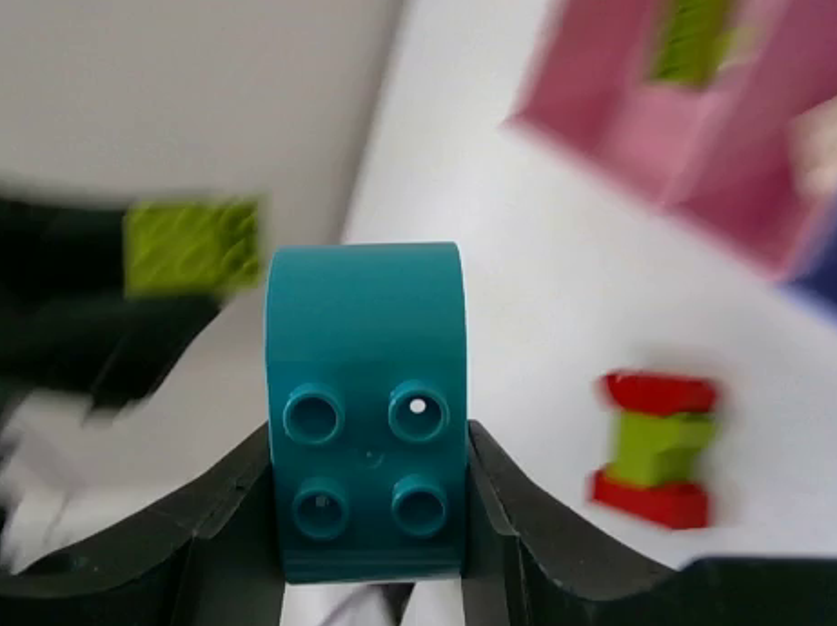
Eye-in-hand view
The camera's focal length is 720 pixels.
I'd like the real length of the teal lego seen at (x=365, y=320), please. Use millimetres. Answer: That's around 56 millimetres.
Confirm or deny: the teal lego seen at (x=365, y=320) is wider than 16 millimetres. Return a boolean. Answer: True
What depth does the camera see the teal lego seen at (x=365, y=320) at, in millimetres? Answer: The camera is 112 millimetres from the teal lego seen at (x=365, y=320).
